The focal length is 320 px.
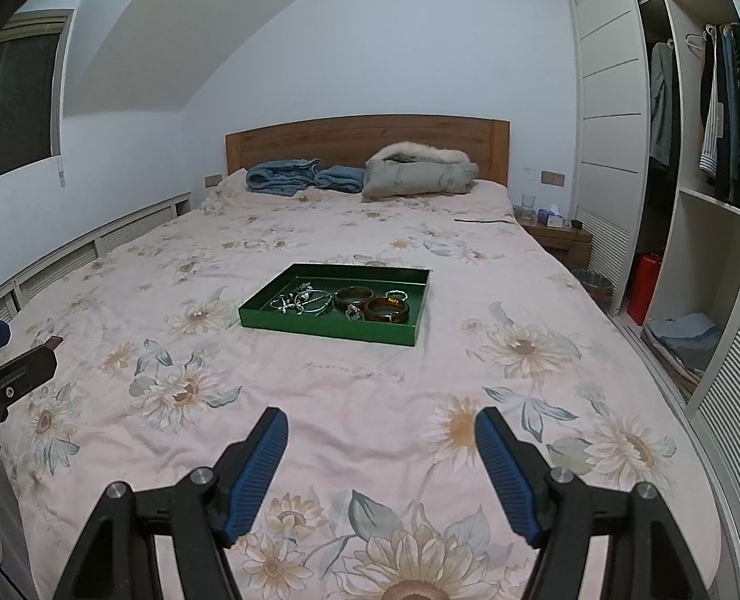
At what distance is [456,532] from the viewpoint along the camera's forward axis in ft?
0.669

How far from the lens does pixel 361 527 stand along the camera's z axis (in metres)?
0.218

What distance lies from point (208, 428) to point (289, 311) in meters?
0.278

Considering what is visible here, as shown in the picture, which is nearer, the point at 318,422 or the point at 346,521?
the point at 346,521

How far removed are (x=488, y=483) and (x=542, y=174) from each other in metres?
1.994

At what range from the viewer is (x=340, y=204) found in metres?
1.471

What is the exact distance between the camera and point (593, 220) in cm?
146.2

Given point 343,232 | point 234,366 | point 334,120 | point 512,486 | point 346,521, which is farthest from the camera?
point 334,120

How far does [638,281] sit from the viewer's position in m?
1.128

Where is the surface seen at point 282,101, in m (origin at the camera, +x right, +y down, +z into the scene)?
(-0.581, -1.313, 1.770)

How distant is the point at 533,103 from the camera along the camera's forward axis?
1.503 metres

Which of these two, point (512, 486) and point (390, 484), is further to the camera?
point (390, 484)

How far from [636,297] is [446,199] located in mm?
1045

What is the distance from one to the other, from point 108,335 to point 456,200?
1372 mm

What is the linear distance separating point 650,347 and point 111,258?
2269 millimetres

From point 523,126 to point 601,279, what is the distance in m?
1.014

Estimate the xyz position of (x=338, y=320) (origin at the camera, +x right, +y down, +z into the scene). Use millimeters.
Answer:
(-46, 29, 465)

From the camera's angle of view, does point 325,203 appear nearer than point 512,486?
No

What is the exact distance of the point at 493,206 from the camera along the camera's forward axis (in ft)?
4.366

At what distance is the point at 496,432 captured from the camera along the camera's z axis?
0.296 ft

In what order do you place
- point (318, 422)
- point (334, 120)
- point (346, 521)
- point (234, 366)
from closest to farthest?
point (346, 521) < point (318, 422) < point (234, 366) < point (334, 120)

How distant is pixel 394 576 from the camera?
175 millimetres

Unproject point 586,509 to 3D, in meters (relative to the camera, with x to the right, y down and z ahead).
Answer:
(0.051, 0.048, 0.051)
